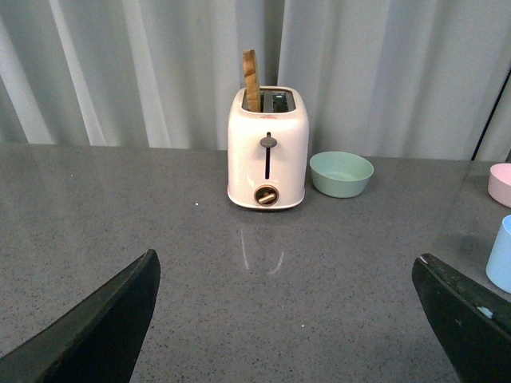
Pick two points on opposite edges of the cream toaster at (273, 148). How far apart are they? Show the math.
Physical span: about 12.3 cm
Endpoints: (227, 148), (306, 148)
Apparent span = 306 - 227 = 79 px
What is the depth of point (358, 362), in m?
0.32
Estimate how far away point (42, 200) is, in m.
0.58
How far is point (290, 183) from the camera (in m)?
0.51
